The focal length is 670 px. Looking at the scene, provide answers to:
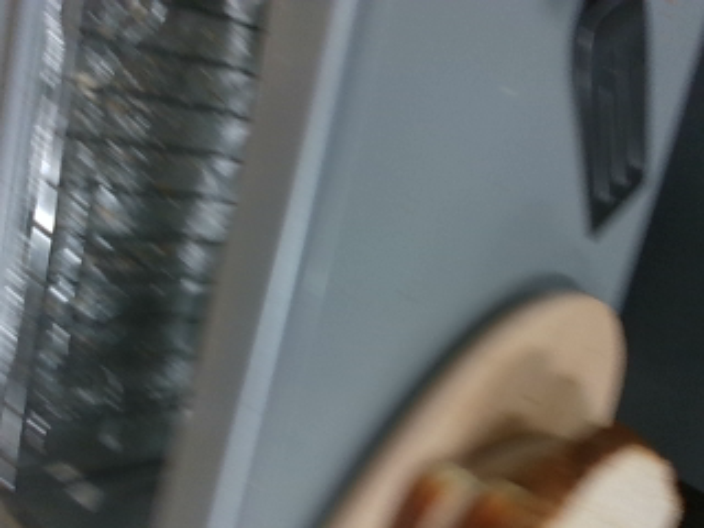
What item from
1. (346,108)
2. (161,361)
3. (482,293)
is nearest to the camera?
(346,108)

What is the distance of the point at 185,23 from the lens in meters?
0.317

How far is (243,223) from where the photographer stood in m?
0.175

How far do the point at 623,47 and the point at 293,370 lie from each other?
15.9 centimetres

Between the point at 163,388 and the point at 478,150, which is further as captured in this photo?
the point at 163,388

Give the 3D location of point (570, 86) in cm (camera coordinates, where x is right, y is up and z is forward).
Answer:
(7.0, 5.9, 22.9)

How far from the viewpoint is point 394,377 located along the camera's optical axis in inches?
8.47

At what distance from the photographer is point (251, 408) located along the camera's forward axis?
0.185m

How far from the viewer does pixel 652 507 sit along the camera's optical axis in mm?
224

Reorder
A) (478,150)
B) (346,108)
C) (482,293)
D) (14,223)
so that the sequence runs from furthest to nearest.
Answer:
(14,223)
(482,293)
(478,150)
(346,108)

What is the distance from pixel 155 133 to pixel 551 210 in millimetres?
189

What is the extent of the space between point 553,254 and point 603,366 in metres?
0.053

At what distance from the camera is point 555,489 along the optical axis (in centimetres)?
18.7

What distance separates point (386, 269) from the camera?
0.651 ft

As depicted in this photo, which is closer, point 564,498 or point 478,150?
point 564,498

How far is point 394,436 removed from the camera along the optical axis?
21.0 cm

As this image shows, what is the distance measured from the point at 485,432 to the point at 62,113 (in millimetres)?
212

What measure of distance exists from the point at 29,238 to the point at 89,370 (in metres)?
0.074

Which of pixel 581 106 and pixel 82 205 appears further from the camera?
pixel 82 205

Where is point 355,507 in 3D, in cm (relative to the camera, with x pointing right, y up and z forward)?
(-0.2, -7.4, 20.2)

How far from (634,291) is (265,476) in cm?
32.7

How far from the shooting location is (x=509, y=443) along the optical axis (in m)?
0.235

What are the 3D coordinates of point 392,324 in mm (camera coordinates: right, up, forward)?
(9, -20, 207)
